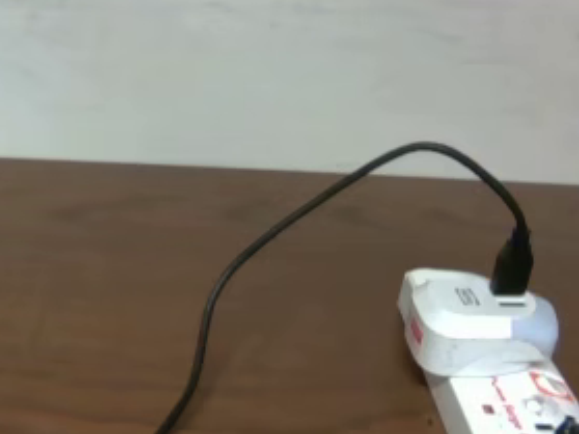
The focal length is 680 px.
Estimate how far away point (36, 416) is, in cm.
34.1
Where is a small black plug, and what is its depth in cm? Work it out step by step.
Position in the image: (515, 262)
Opposite edges: (505, 296), (523, 229)
Apparent size = sqrt((523 - 505)^2 + (296 - 229)^2) = 69 px
True size ≈ 3.4 cm
Depth = focal length * true size / apparent size = 680 * 3.4 / 69 = 33.5 cm
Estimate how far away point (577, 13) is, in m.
0.54
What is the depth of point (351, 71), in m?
0.57
